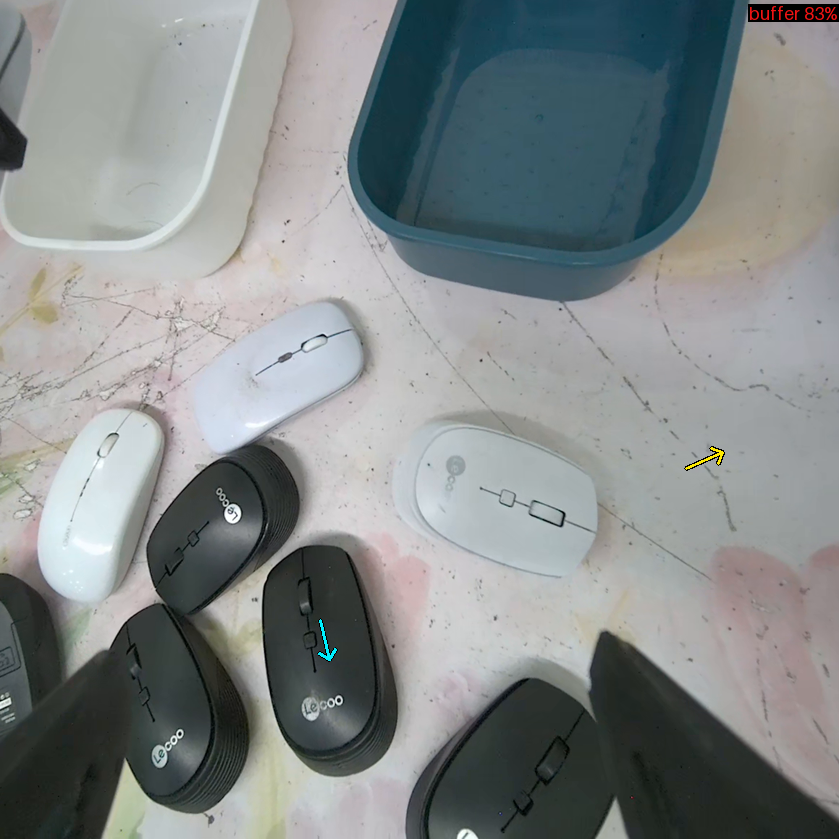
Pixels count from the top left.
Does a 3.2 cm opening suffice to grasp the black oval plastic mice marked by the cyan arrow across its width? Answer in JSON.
{"result": false}

